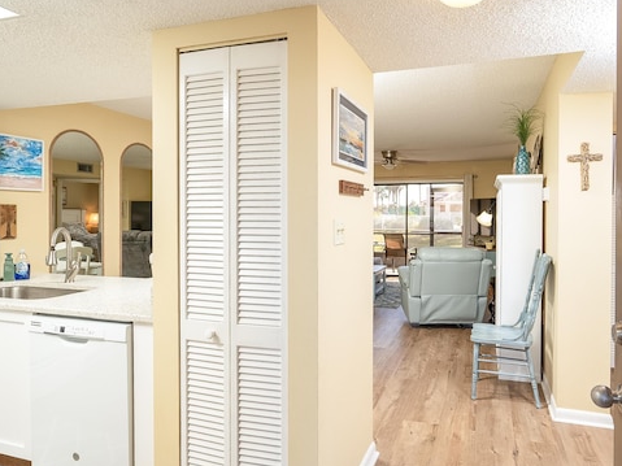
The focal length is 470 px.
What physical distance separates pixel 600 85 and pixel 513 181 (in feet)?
3.47

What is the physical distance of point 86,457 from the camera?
2.31 m

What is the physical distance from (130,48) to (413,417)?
2.78m

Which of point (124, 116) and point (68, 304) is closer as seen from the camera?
point (68, 304)

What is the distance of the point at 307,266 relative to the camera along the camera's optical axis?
1.80 metres

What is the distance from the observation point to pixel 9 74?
271cm

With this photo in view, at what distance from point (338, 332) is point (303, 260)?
424 mm

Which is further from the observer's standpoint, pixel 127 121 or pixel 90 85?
pixel 127 121

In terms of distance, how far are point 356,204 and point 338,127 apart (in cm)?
49

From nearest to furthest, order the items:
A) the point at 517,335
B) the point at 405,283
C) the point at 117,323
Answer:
1. the point at 117,323
2. the point at 517,335
3. the point at 405,283

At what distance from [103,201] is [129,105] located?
93 centimetres

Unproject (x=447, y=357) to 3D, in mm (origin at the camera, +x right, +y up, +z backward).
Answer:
(1320, -1206, -4502)

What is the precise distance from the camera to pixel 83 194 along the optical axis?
14.3ft

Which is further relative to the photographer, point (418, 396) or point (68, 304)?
point (418, 396)

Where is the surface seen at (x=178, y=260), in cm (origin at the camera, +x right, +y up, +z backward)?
(-56, -12, -203)

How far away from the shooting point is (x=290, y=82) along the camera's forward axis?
71.2 inches

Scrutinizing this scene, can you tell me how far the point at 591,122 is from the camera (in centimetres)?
297

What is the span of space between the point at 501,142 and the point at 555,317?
4.24 meters

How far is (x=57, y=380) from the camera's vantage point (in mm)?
2348

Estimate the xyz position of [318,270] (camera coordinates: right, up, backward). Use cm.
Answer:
(3, -14, -179)

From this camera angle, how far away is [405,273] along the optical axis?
573 cm

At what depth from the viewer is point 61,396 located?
7.68 feet

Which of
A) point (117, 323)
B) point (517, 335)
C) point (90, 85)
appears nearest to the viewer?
point (117, 323)
